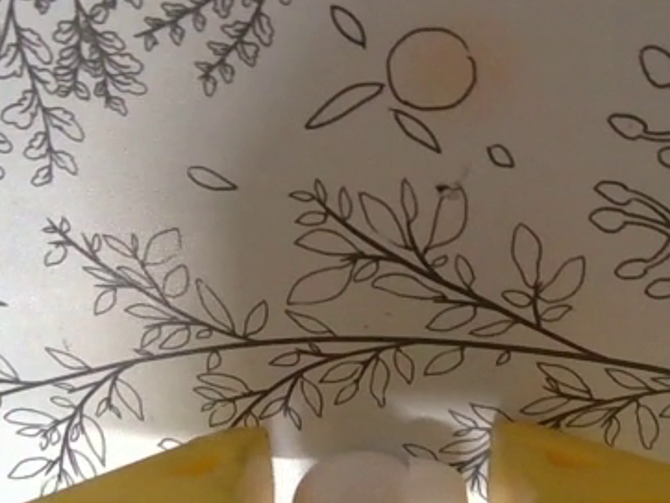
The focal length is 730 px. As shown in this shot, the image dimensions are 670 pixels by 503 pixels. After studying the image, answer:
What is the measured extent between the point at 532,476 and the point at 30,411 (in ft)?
0.228

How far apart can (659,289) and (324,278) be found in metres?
0.038

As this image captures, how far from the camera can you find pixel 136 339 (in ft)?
0.315

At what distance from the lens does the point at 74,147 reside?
0.274 ft

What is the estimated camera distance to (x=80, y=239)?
9.0 centimetres

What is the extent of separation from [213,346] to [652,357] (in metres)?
0.053

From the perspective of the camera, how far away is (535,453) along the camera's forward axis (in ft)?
0.267

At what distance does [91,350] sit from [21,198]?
0.074 feet

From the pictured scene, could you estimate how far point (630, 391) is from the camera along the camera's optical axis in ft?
0.284

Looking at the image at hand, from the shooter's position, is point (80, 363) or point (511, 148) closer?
point (511, 148)

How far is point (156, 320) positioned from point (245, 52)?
0.123 feet

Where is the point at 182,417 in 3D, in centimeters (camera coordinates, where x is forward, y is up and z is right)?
(10.1, -2.2, -2.0)

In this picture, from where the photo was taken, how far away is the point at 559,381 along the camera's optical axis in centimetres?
8.8

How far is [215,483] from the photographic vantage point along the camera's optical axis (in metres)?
0.078

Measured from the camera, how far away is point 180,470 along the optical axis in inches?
3.20

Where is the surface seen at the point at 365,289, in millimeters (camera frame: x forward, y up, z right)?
(86, -4, 4)

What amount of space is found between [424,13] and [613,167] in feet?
0.083

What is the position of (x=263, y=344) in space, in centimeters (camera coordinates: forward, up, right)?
(9.3, -1.2, -0.9)

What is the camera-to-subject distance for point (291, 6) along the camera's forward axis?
2.80 inches

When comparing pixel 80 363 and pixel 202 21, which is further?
pixel 80 363
